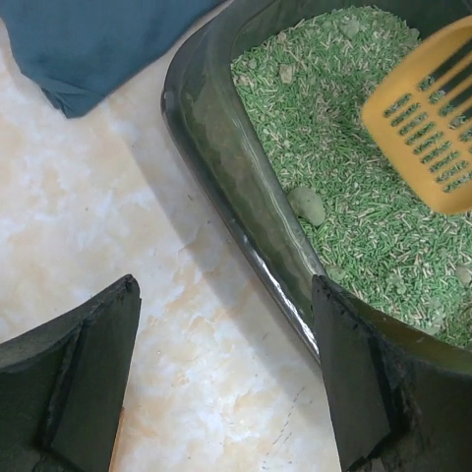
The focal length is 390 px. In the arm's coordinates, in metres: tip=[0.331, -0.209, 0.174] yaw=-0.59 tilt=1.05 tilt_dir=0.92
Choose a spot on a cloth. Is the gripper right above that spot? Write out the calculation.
Cloth: pixel (79, 48)
Spot straight below the gripper: (207, 295)
Offset right in the picture ~ -0.098 m
Offset up in the picture ~ 0.180 m
Picture right, in the arm's axes = (cos(yaw), sin(yaw)) = (cos(-0.59), sin(-0.59)) = (0.831, -0.556)
Picture up, in the arm's axes = (-sin(yaw), cos(yaw)) = (0.556, 0.831)
Move = offset right * picture right + offset up * picture up = -0.098 * (0.831, -0.556) + 0.180 * (0.556, 0.831) = (0.019, 0.204) m
Target = tip + move = (0.331, -0.209) + (0.019, 0.204) = (0.350, -0.005) m
Distance to move = sqrt(0.019**2 + 0.204**2) = 0.205 m
Lined up (within 0.02 m)? 0.205 >= 0.02, so no
